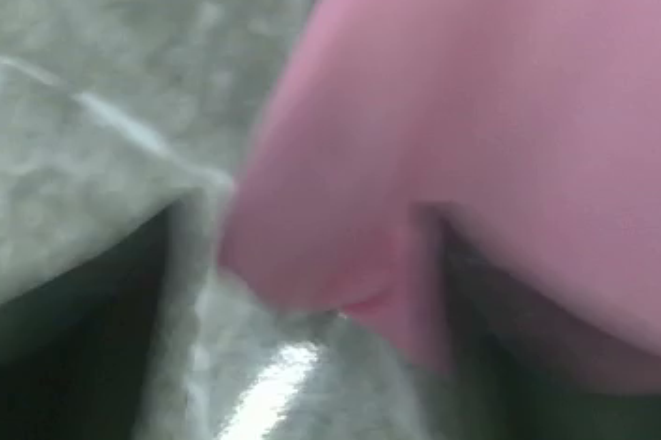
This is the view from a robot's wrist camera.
Please find the distance between the fabric at 622,25 and the gripper's fingertips.

9.0 centimeters

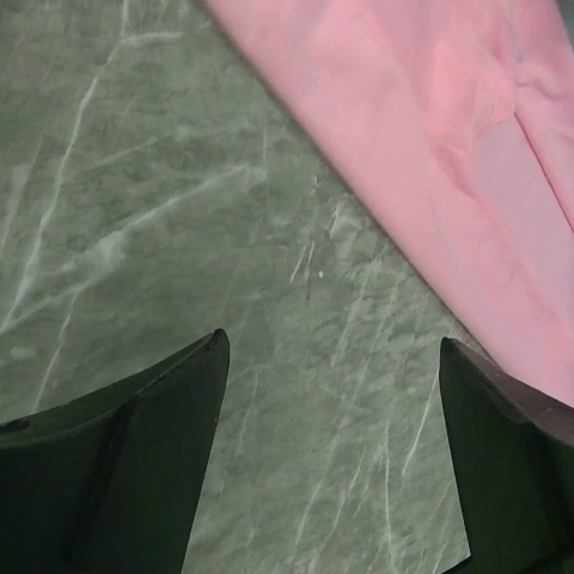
Please find the distance between the fabric at 446,107 and the gripper's fingertips.

25.6 centimeters

